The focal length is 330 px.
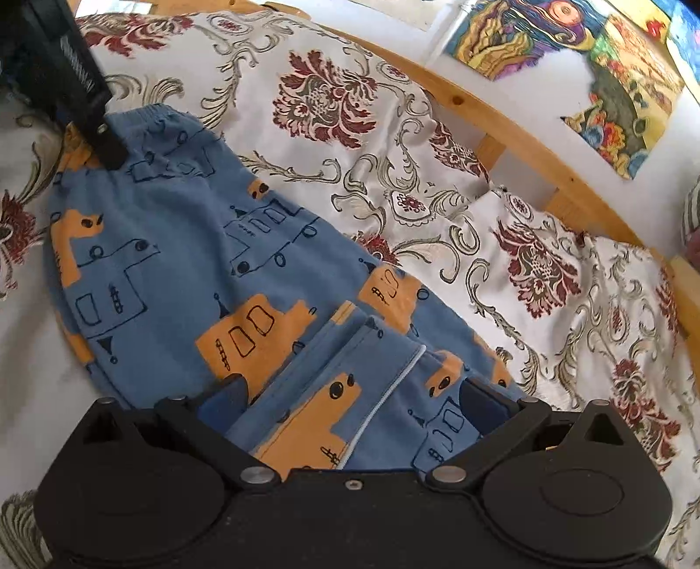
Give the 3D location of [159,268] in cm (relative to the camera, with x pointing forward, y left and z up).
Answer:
(13.8, 9.5, 1.6)

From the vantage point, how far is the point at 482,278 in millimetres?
338

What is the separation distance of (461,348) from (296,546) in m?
0.20

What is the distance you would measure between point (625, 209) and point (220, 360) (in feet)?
2.85

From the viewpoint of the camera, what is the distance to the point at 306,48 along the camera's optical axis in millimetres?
343

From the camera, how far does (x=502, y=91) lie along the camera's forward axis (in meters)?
0.54

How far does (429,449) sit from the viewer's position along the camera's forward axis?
0.16 meters

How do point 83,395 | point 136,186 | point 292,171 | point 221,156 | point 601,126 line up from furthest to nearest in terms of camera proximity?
1. point 601,126
2. point 292,171
3. point 221,156
4. point 136,186
5. point 83,395

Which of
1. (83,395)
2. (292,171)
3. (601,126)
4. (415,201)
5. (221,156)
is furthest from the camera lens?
(601,126)

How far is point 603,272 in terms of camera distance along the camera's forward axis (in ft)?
1.41

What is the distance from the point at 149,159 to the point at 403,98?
1.309 feet

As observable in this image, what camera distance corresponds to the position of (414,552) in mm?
38

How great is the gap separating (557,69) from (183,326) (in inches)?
31.63

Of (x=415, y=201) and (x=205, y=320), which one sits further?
(x=415, y=201)

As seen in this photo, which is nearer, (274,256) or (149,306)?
(149,306)

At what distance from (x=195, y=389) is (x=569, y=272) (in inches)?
18.33

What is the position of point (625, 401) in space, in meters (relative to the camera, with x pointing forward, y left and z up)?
(0.289, -0.338, -0.124)

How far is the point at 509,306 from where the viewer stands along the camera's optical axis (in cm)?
33.8

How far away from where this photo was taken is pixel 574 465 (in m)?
0.05

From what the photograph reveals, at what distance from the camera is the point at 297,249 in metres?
0.21

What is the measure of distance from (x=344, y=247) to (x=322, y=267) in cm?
3.0

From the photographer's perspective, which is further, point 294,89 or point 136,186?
point 294,89

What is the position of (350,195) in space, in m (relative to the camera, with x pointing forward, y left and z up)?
(0.324, 0.005, 0.110)
